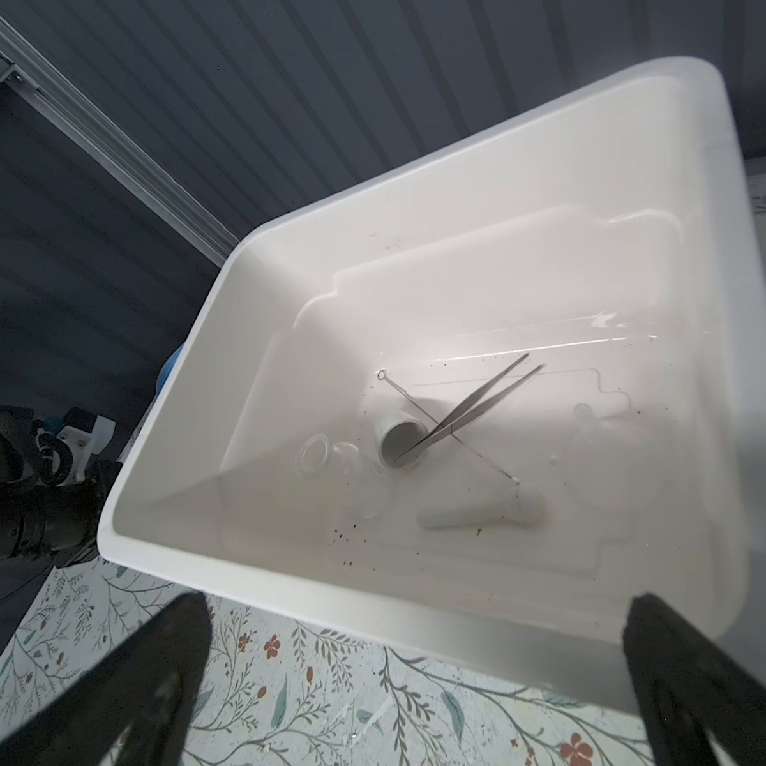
Query: How much approach distance remains between the fingertips and the white pestle near <480, 512> (centimeters)? A rough figure will do.
Result: 18 cm
Query: Please say if the small white cup-like mortar near <401, 441> is on the left or right of the tool.
Result: left
Query: For alignment with the white pestle near <480, 512>, would you move the gripper left or right?
Result: right
